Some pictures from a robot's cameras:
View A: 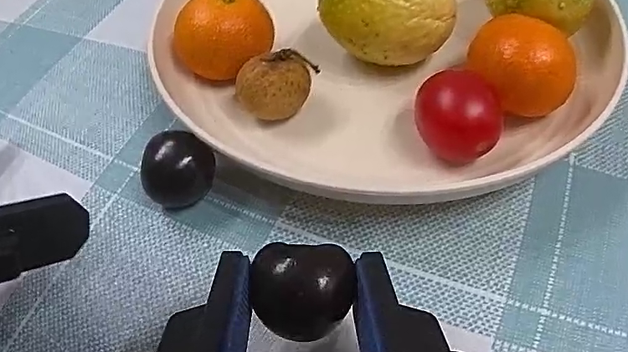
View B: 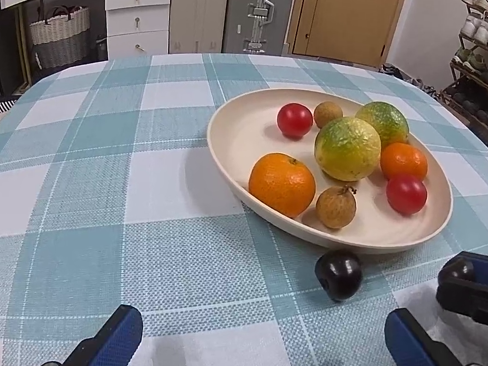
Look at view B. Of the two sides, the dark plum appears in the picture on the right.
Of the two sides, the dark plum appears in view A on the left.
